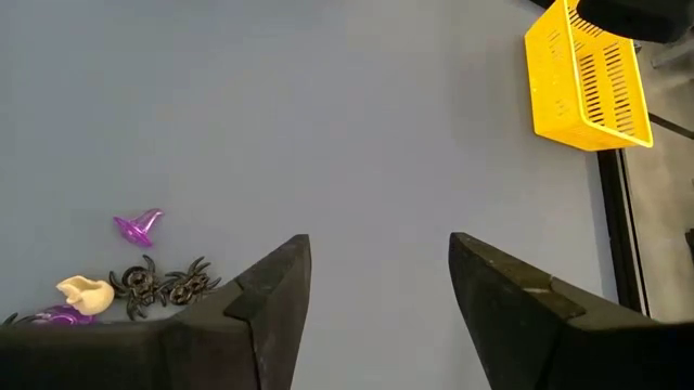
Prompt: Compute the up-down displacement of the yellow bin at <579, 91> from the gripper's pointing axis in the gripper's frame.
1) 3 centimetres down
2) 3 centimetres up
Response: 2

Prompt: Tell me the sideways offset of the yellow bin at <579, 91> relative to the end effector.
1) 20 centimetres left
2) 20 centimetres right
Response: 2

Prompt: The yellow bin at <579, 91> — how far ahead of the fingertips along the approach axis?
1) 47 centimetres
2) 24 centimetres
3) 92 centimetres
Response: 2

